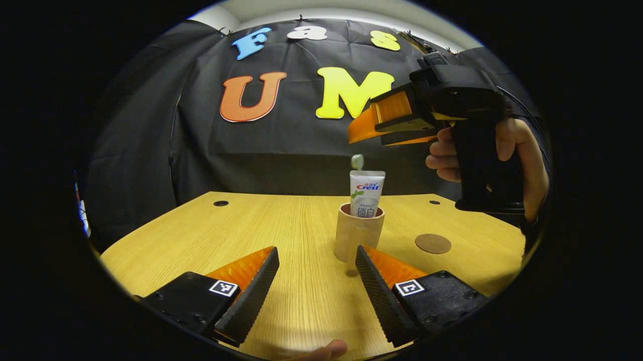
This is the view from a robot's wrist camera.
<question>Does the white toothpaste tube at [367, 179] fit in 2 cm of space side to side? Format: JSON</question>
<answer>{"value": false}</answer>
